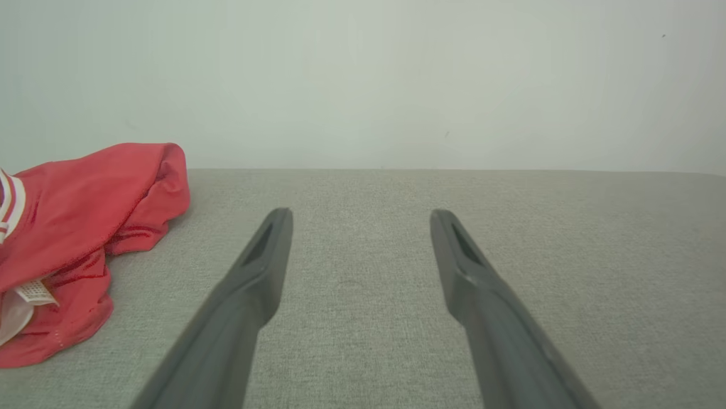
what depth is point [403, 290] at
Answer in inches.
10.6 inches
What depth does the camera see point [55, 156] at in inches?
23.4 inches
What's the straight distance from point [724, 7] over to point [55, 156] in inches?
49.3 inches
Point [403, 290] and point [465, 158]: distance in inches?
18.9 inches
